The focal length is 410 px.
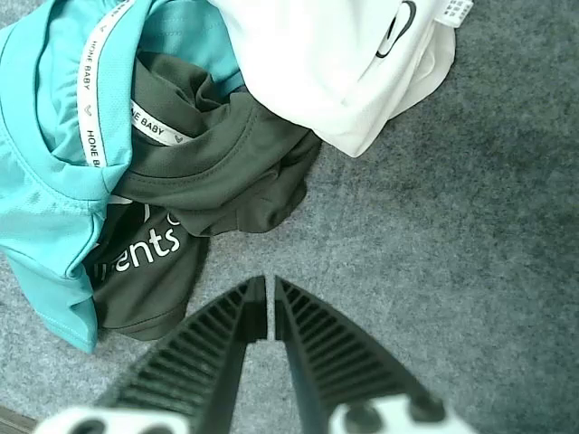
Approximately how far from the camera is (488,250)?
24.8cm

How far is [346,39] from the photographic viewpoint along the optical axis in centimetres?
19.1

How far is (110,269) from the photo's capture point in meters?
0.247

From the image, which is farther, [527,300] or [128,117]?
[527,300]

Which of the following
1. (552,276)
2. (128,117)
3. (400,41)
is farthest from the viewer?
(552,276)

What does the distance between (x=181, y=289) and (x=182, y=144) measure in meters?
0.097

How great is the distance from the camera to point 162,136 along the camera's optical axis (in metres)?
0.218

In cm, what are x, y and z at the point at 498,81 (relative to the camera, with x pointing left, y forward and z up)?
(-12.3, 24.1, 8.0)

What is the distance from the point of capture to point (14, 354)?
0.983 feet

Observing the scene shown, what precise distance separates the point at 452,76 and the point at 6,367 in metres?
0.367

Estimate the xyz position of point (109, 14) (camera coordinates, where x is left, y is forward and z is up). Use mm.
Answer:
(98, 224, 111)

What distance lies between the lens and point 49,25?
0.738ft

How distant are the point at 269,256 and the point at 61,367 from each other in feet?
0.575

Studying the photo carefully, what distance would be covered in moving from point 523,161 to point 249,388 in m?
0.225

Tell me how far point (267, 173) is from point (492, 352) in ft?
0.573

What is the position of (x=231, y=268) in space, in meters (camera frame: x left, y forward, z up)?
(0.038, 0.274, -0.034)

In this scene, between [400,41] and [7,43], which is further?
[7,43]

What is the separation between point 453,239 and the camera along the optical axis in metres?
0.251

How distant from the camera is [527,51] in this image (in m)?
0.237

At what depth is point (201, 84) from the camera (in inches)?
9.43

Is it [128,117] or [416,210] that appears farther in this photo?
[416,210]

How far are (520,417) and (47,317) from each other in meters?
0.308

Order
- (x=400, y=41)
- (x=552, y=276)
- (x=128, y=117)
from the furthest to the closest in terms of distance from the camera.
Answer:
(x=552, y=276) → (x=128, y=117) → (x=400, y=41)
